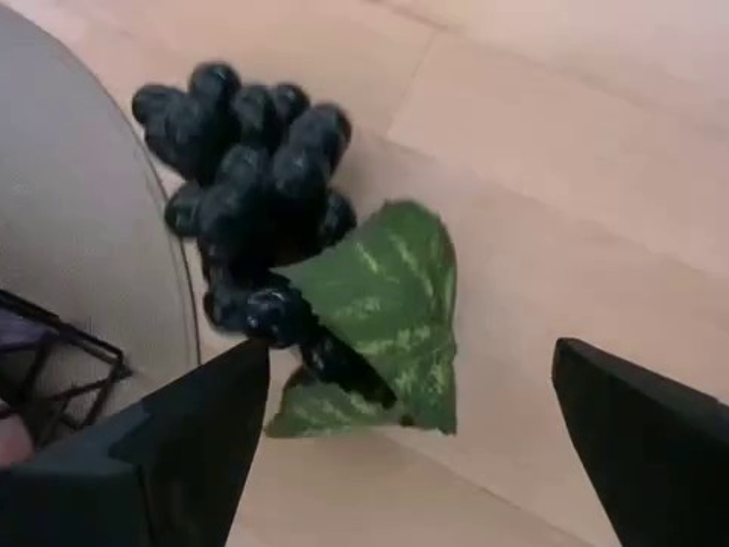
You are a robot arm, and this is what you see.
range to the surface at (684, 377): 155 mm
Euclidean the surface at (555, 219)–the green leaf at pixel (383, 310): 87 mm
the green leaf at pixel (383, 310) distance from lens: 112 mm
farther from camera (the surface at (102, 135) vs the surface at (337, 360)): The surface at (102, 135)
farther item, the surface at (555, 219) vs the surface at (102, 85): The surface at (102, 85)
